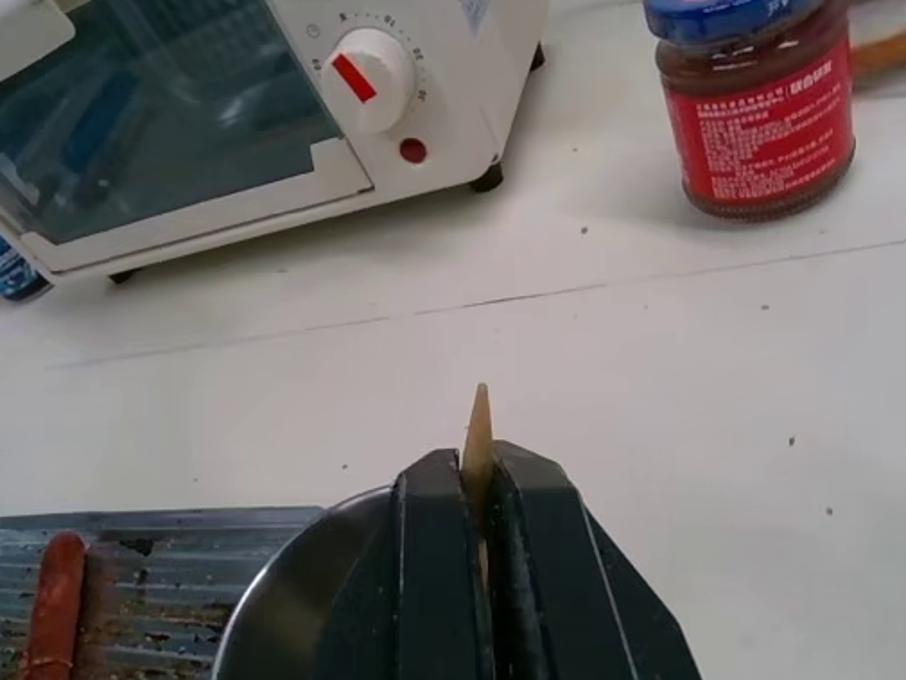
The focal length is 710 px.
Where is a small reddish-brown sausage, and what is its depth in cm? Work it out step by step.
Pixel: (45, 666)
Edges: (30, 635), (74, 643)
Size in pixels = sqrt((74 - 30)**2 + (643 - 635)**2) = 45 px
True size ~ 1.7 cm
Depth = focal length * true size / size in pixels = 710 * 1.7 / 45 = 26.8 cm
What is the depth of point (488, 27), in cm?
32.8
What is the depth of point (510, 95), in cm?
36.4
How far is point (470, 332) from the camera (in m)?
0.315
